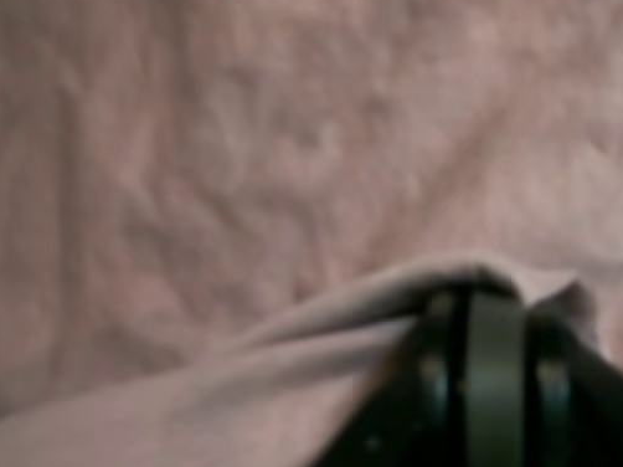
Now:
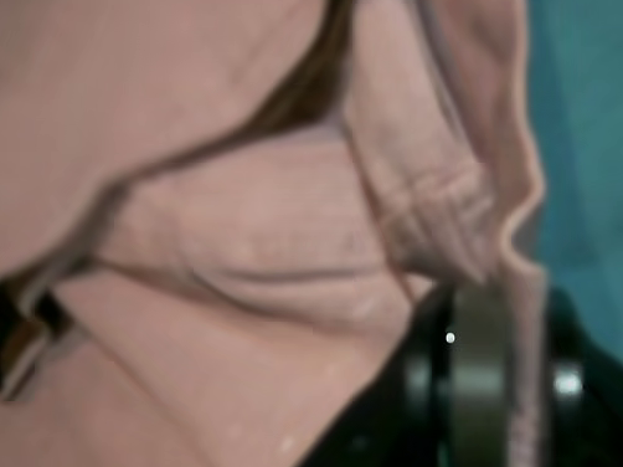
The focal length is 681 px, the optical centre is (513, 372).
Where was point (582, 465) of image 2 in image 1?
on the gripper
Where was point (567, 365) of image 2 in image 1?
on the gripper
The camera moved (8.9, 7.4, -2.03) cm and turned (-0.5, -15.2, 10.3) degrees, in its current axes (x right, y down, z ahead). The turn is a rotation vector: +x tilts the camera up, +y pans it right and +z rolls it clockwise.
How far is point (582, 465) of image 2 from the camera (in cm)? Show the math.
Same point in image 1: it moves with the camera, so can't triangulate
Depth by eye ≈ 9.1 cm
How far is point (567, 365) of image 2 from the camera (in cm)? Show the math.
Same point in image 1: it moves with the camera, so can't triangulate
Depth by eye ≈ 9.3 cm
